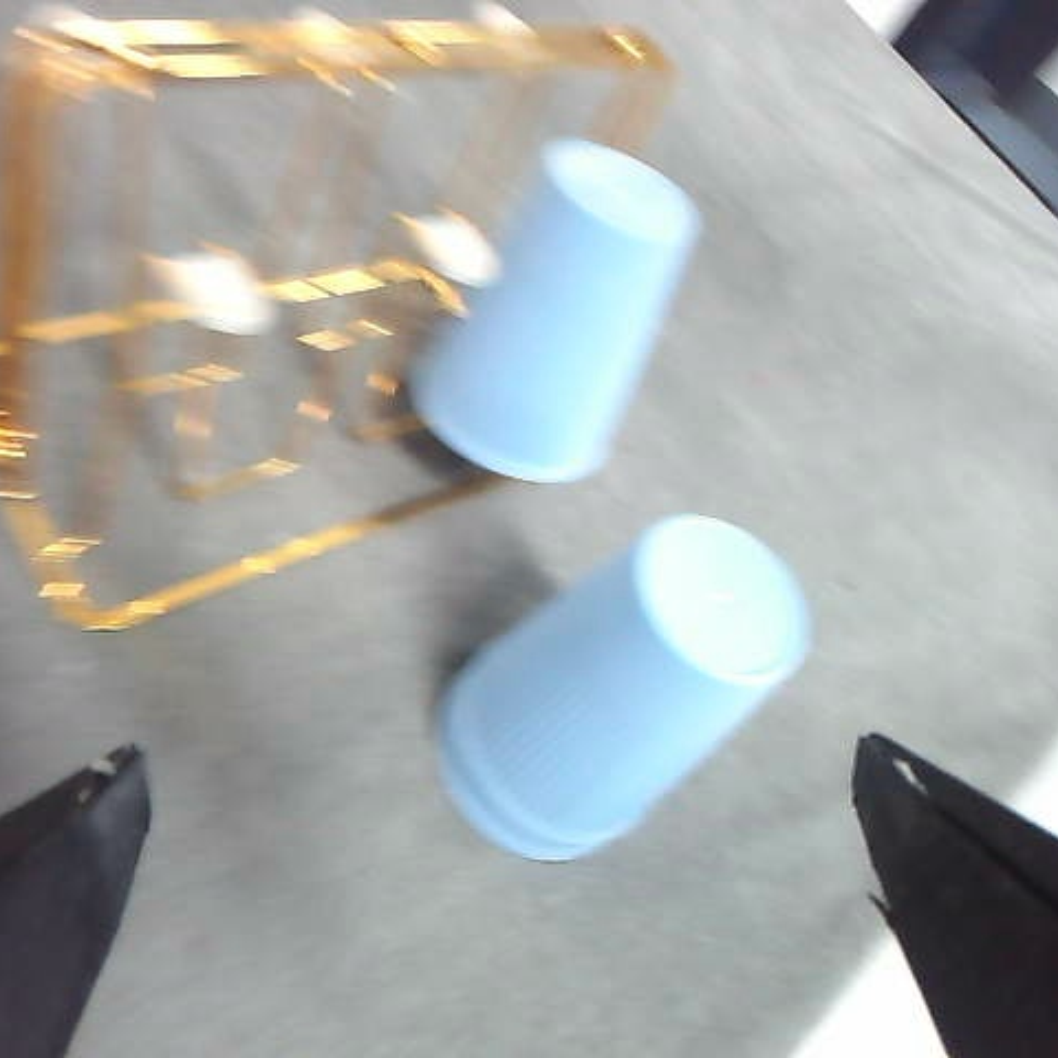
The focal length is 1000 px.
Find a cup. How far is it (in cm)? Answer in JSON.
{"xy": [578, 717], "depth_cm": 30.7}
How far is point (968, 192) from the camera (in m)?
0.821
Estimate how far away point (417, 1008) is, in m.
0.323
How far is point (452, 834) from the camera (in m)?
0.358
